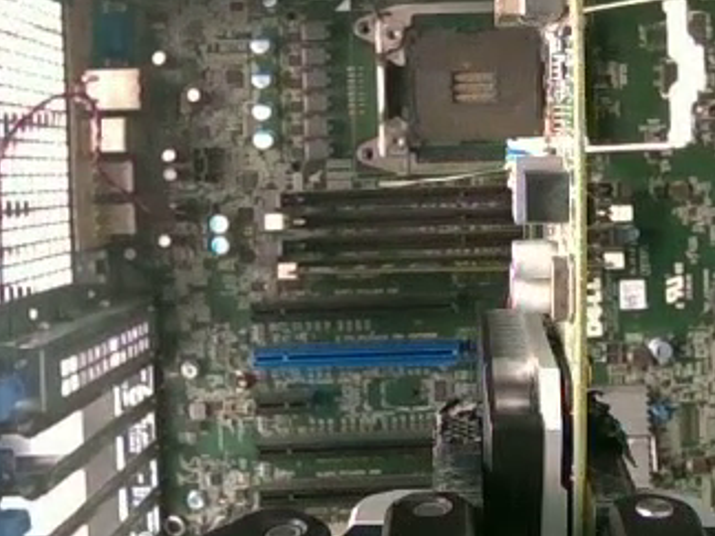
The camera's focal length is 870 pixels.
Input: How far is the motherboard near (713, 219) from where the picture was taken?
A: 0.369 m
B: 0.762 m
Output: A
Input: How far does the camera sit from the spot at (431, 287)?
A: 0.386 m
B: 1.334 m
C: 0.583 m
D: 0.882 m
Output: A
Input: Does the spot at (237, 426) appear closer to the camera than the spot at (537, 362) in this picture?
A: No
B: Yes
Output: A
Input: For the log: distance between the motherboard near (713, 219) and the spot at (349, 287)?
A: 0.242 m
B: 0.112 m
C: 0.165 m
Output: C
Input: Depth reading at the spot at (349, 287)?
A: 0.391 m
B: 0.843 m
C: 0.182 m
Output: A
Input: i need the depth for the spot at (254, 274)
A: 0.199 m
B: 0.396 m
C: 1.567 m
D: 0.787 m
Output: B
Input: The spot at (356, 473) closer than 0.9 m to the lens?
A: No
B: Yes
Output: B
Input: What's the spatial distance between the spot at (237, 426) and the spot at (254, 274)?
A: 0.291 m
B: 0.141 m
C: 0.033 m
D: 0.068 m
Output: D
